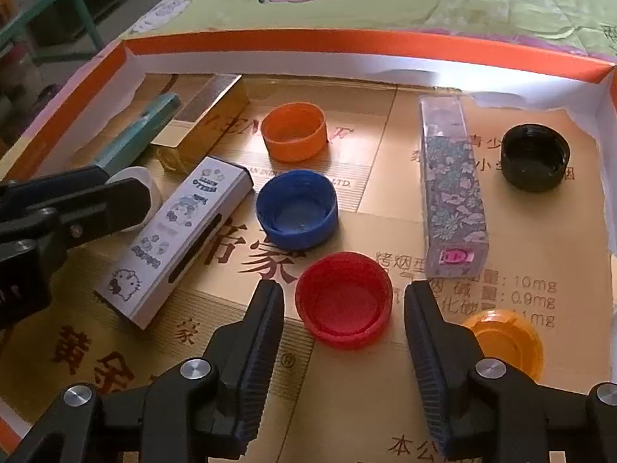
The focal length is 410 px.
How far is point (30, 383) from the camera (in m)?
0.121
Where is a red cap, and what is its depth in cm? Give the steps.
Position in the image: (345, 308)
Opposite edges: (294, 294), (392, 305)
Apparent span = sqrt((392 - 294)^2 + (305 - 294)^2) = 99 px
Real span ≈ 3.1 cm
Distance from the camera = focal length * real span / apparent span = 410 * 3.1 / 99 = 12.8 cm
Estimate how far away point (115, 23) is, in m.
1.988
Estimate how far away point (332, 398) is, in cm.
11.5
